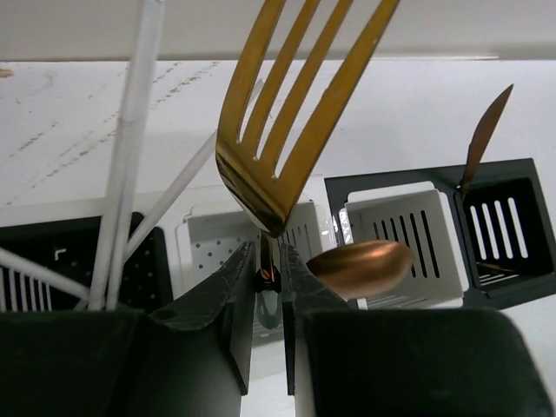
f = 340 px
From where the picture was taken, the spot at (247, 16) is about 293 millimetres away.
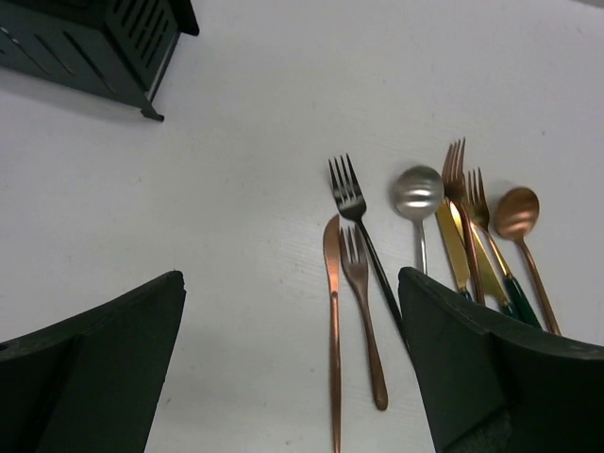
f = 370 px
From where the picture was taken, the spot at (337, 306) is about 339 millimetres away.
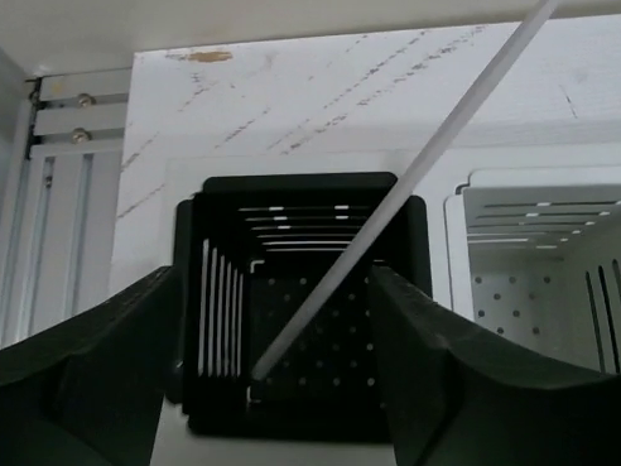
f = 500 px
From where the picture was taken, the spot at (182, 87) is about 340 millimetres away.
